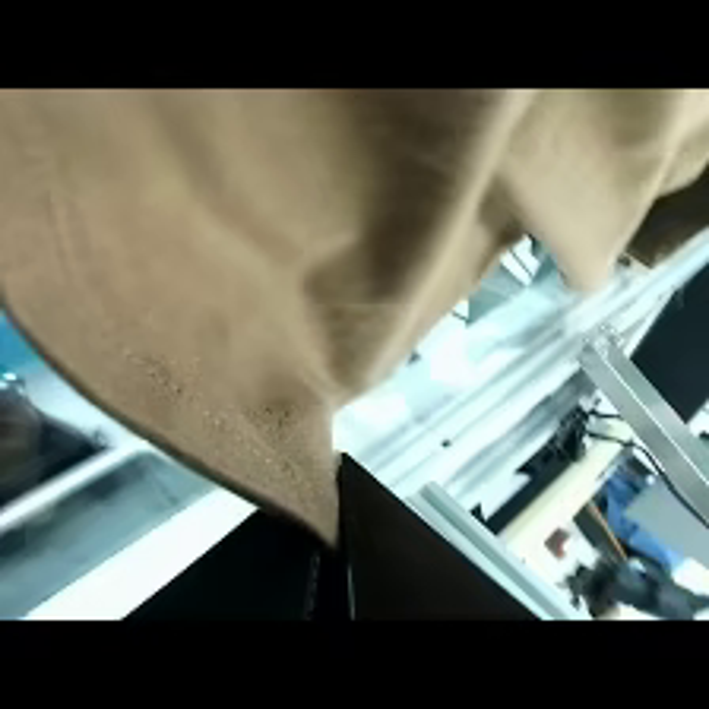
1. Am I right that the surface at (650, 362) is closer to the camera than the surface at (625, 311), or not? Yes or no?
No
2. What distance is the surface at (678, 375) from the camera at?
~0.602 m
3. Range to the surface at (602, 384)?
~0.472 m
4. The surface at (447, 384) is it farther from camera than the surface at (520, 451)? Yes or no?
No
